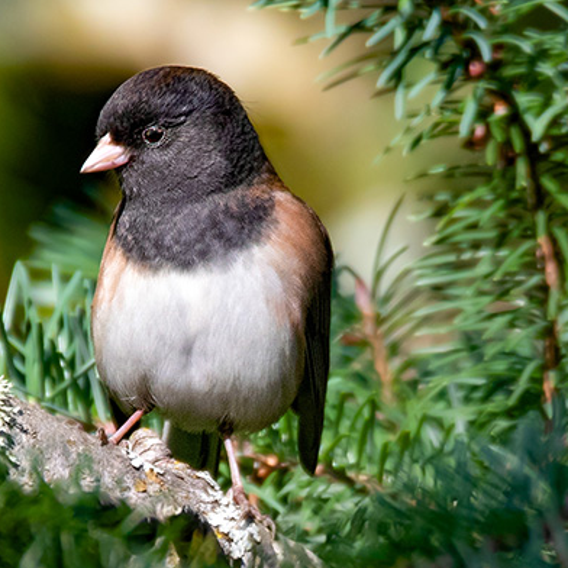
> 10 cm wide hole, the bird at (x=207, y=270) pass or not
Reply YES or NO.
YES
